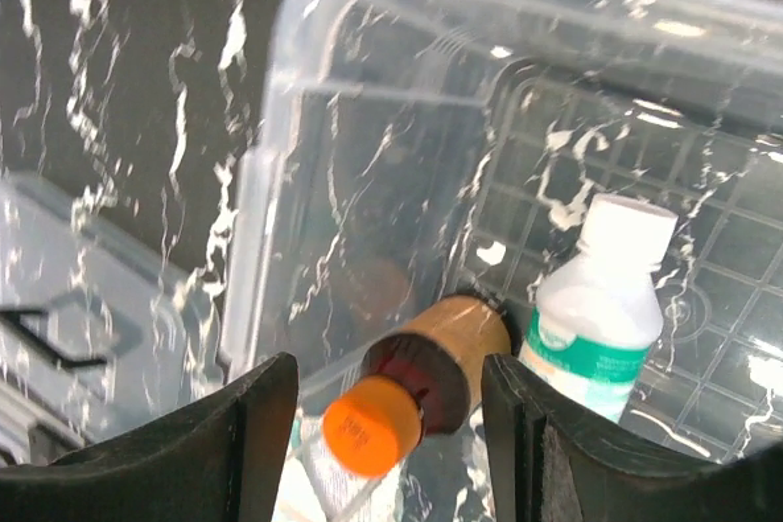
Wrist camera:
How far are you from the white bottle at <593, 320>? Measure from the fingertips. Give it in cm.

7.3 centimeters

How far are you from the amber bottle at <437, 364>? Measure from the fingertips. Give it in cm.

3.2 centimeters

